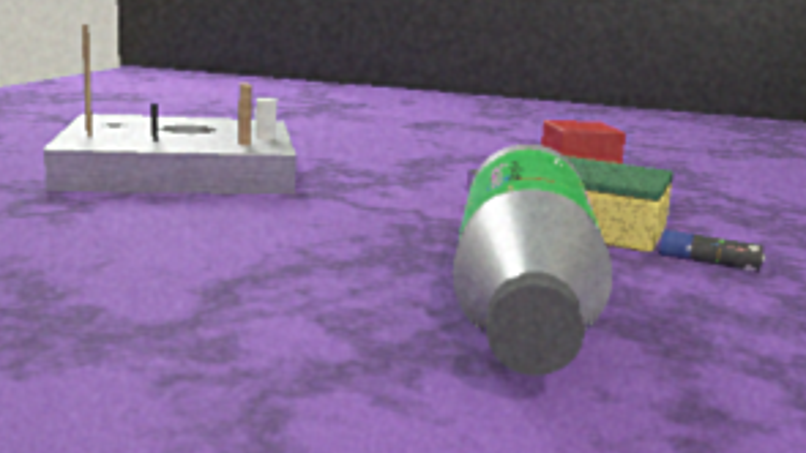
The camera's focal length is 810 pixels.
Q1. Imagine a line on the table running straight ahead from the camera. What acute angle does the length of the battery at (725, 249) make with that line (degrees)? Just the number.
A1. 68

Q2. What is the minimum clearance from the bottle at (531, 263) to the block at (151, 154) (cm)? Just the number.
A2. 13.8

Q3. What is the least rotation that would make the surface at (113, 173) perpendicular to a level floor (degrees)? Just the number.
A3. 0

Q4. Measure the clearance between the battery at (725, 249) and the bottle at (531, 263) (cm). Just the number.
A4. 5.0

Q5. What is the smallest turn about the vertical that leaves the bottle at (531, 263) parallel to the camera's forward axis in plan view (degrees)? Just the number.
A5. 6

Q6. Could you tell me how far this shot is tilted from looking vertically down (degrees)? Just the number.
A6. 74

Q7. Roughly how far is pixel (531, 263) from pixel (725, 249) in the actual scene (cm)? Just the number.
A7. 19.2

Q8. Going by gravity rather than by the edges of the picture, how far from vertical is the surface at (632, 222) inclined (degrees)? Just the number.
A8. 0

